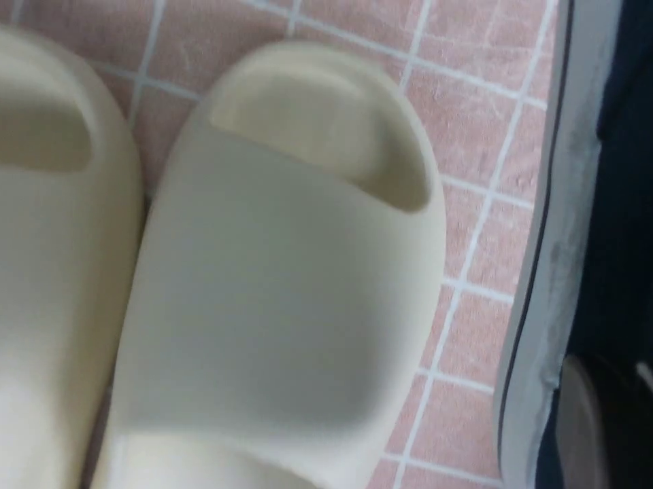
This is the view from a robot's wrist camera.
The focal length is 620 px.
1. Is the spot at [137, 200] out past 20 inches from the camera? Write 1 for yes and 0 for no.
0
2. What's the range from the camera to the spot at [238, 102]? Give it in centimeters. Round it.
Relative to the camera, the spot at [238, 102] sits at a depth of 23 centimeters.
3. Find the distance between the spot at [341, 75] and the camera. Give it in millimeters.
The camera is separated from the spot at [341, 75] by 234 millimeters.
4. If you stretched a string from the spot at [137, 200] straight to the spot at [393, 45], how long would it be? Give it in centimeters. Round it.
The real-world distance between the spot at [137, 200] and the spot at [393, 45] is approximately 12 centimeters.
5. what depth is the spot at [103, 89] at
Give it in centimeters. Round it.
The spot at [103, 89] lies at roughly 23 centimeters from the camera.
